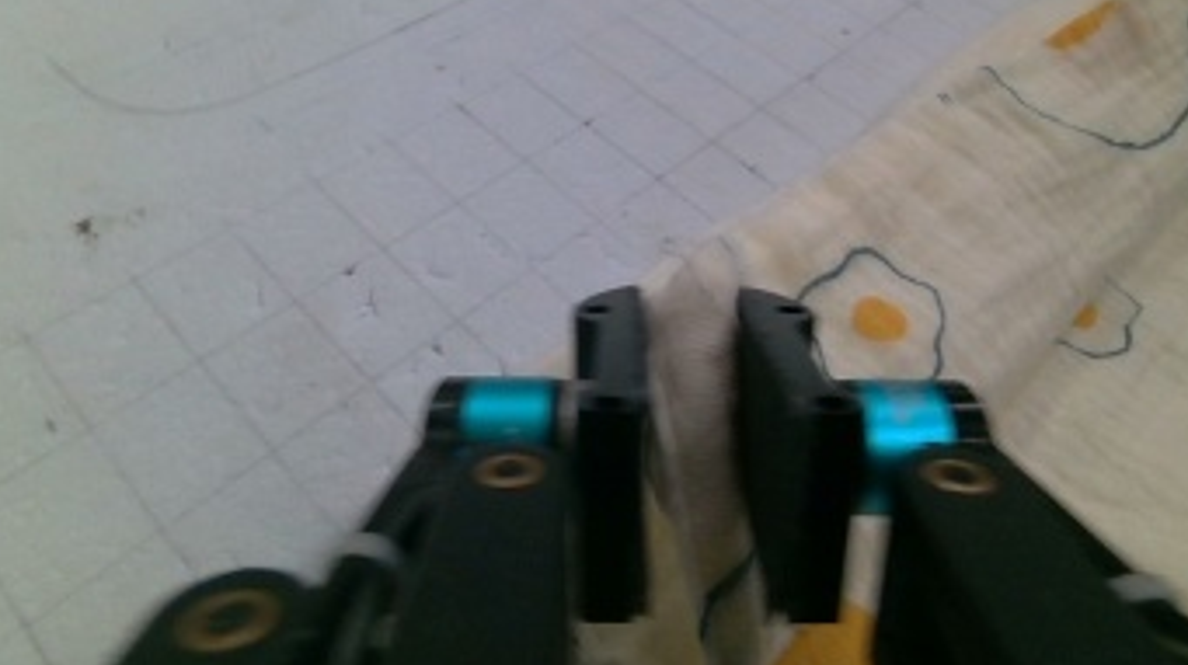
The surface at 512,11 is 0 mm above the table.
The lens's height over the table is 123 mm.
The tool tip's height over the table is 28 mm.
